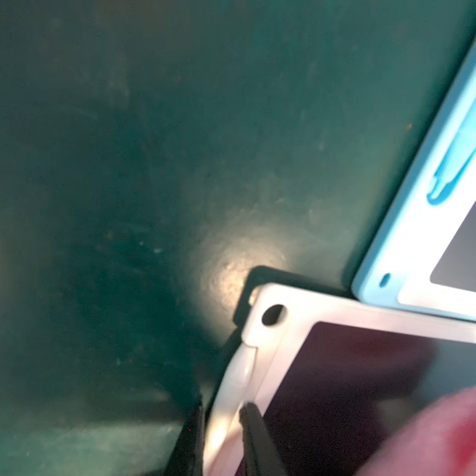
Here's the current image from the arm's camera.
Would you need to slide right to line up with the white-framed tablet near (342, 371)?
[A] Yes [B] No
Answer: [A] Yes
